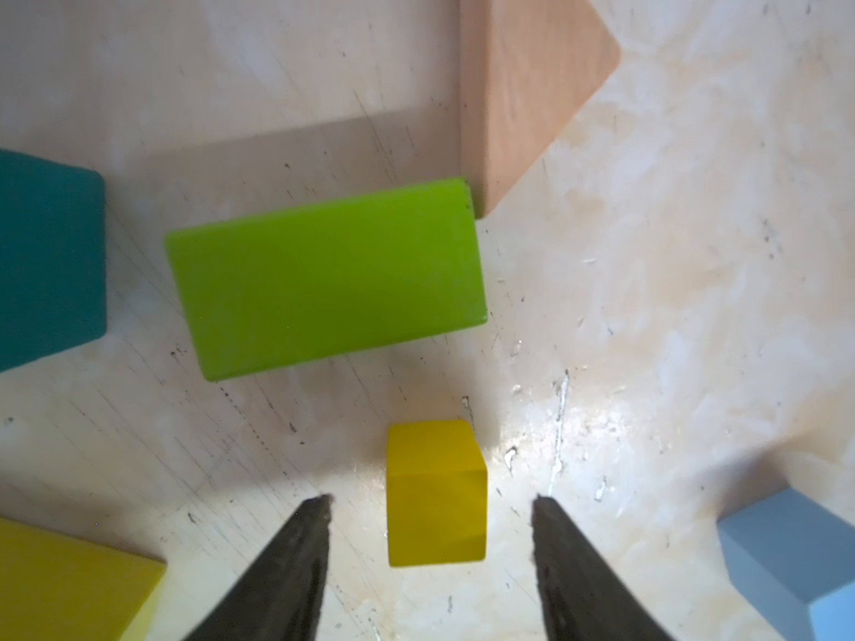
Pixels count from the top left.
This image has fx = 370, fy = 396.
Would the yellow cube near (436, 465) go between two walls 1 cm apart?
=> no
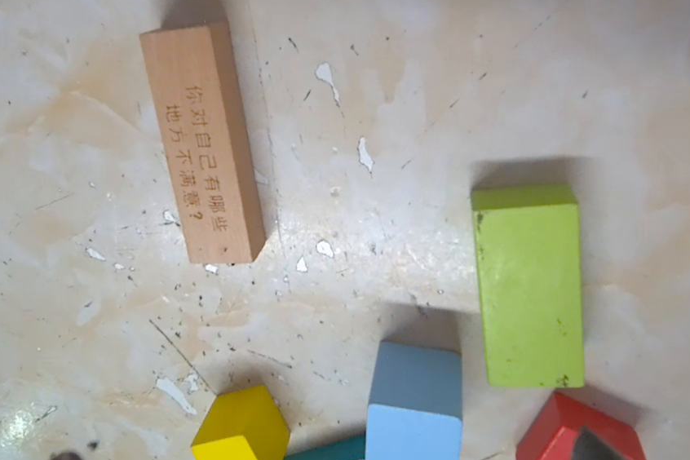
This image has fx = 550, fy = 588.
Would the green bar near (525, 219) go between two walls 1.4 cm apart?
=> no
